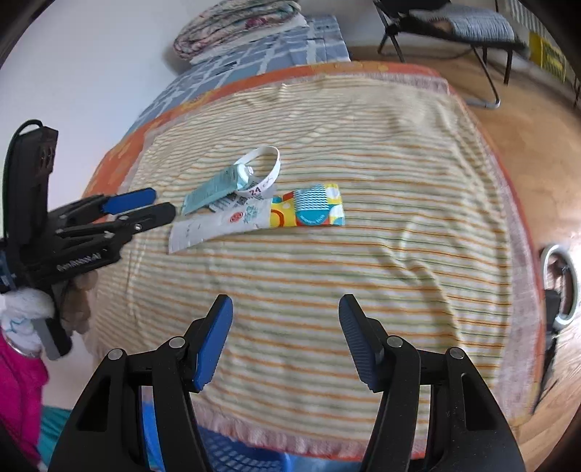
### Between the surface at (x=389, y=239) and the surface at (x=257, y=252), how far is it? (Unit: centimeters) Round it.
12

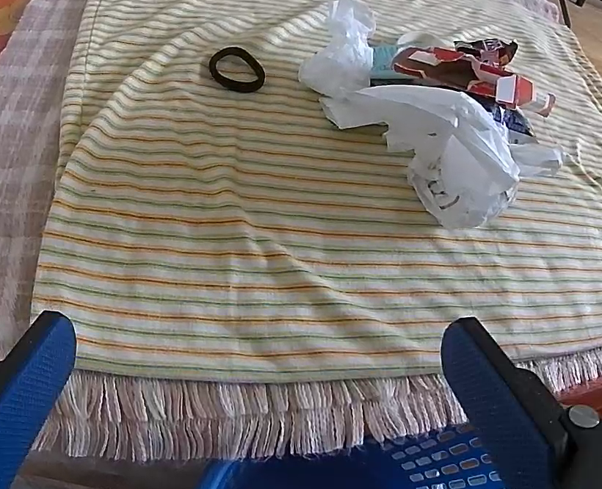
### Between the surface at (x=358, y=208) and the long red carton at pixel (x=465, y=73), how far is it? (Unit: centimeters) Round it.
11

